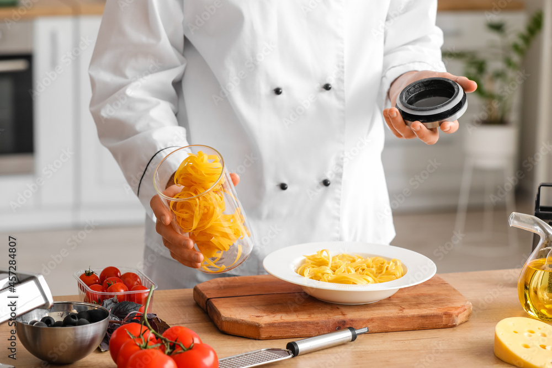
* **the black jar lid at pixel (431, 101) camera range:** 1.49 metres
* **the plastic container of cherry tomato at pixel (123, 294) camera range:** 1.27 metres
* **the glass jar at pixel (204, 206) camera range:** 1.21 metres
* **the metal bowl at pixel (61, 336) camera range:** 1.14 metres
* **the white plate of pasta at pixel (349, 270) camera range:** 1.38 metres
